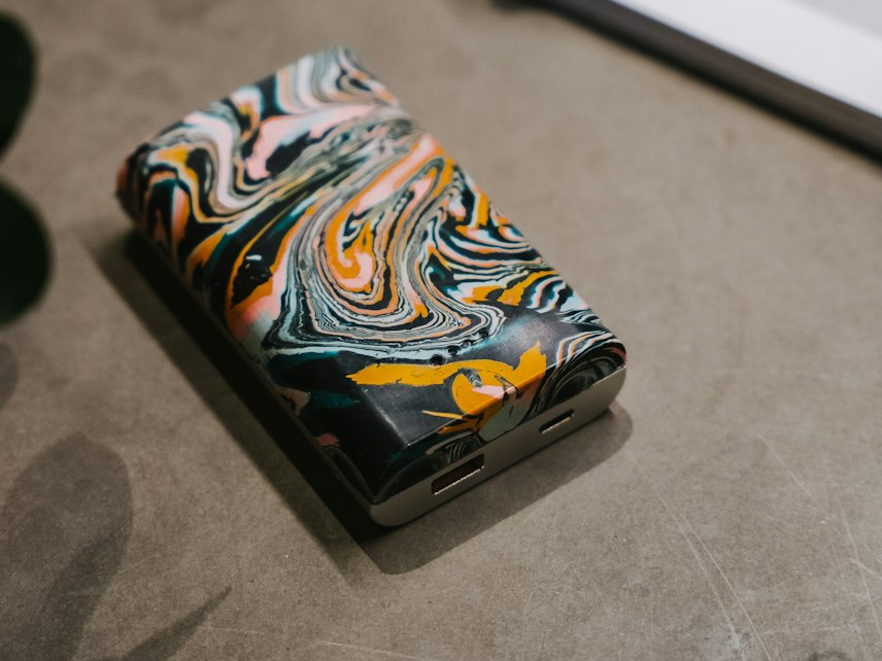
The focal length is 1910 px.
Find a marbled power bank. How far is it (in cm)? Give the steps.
Pixel: (371, 283)
Opposite edges: (193, 113), (544, 444)
Size in pixels = √((544 − 193)² + (444 − 113)²) = 482 px
Real size ≈ 8.9 cm
Distance from the camera = focal length × real size / size in pixels = 1910 × 8.9 / 482 = 35.3 cm
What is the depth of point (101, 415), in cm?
36.6
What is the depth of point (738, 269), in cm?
38.3
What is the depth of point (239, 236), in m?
0.355
